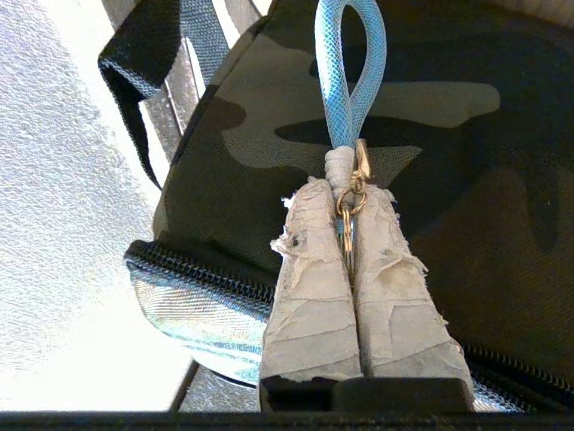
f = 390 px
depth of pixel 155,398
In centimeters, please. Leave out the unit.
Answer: 56.4
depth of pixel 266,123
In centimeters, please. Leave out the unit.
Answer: 15.4
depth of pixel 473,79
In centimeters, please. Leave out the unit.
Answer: 15.5
